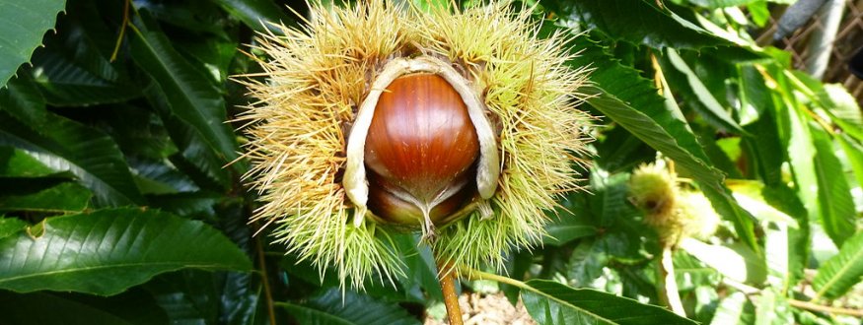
length (the spiky green husk located at (671, 205)): 61 mm
estimated depth of the shaded leaf located at (182, 88): 375 mm
